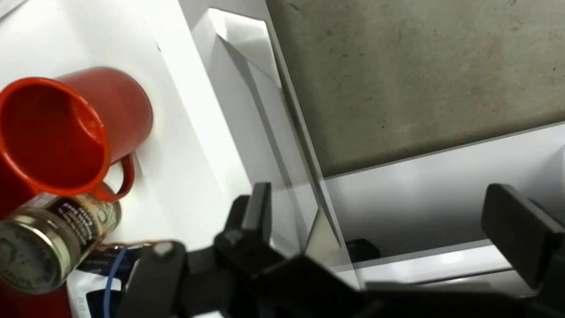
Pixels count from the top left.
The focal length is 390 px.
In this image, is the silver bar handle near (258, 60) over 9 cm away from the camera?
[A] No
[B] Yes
[B]

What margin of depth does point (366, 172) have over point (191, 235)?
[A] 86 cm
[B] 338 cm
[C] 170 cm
[A]

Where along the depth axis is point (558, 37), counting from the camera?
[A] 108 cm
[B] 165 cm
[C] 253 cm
[A]

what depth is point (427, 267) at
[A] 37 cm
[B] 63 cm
[B]

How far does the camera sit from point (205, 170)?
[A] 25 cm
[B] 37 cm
[B]

